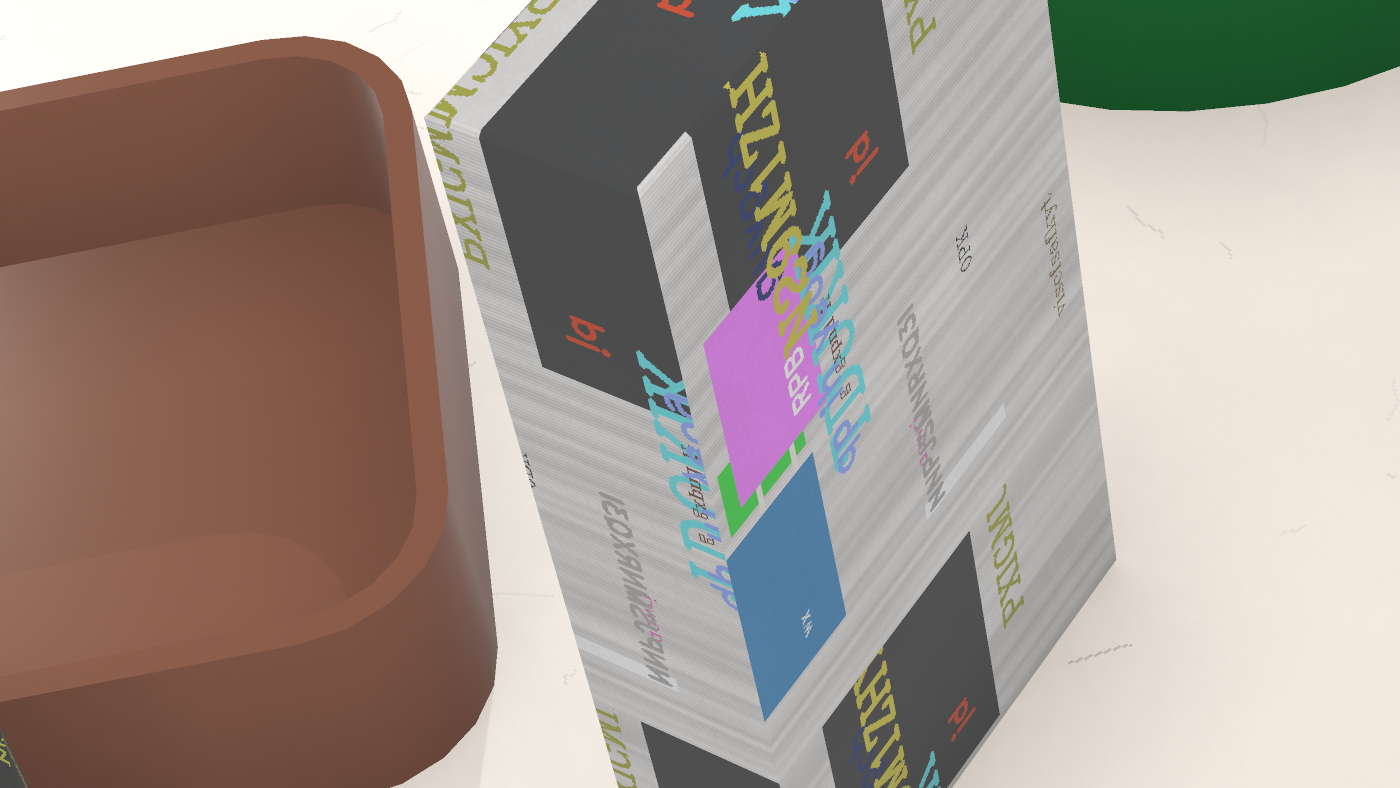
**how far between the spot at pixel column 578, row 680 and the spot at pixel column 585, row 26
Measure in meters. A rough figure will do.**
about 0.18 m

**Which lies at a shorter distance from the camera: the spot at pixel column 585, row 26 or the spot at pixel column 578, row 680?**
the spot at pixel column 585, row 26

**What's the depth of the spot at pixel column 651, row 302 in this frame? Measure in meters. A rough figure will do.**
about 0.49 m

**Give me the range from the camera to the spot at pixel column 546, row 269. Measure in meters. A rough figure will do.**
about 0.50 m

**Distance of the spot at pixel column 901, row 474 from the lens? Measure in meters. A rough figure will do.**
about 0.57 m

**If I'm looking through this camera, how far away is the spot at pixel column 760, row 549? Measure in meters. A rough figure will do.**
about 0.54 m

